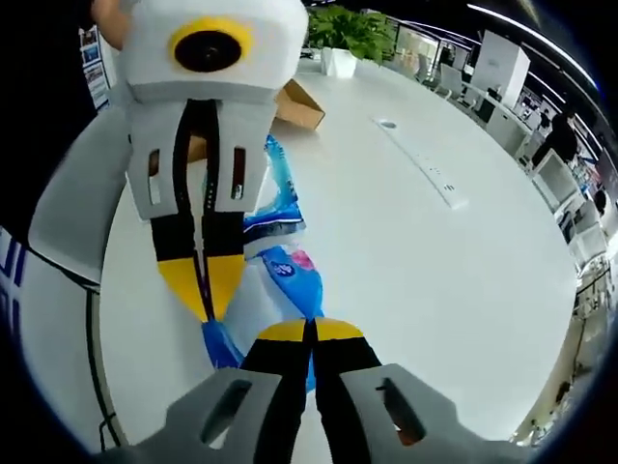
point (x=452, y=357)–point (x=435, y=185) distance (centimeters): 27.0
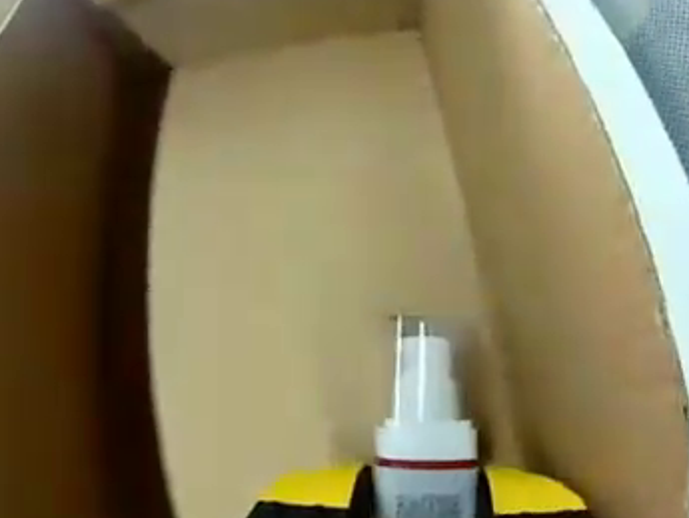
point (x=188, y=87)–point (x=470, y=235) distance (centimeters): 14.8
